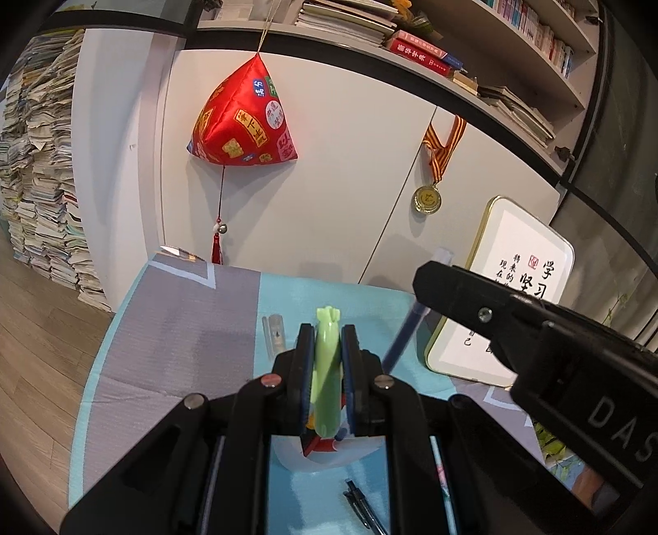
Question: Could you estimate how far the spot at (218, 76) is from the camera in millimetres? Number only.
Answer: 320

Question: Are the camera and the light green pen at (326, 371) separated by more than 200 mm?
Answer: no

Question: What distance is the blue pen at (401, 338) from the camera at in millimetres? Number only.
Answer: 116

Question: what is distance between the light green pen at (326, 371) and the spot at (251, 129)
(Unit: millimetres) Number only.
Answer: 317

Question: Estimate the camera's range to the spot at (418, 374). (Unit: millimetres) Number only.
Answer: 286

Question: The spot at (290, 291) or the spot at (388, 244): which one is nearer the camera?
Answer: spot at (290, 291)

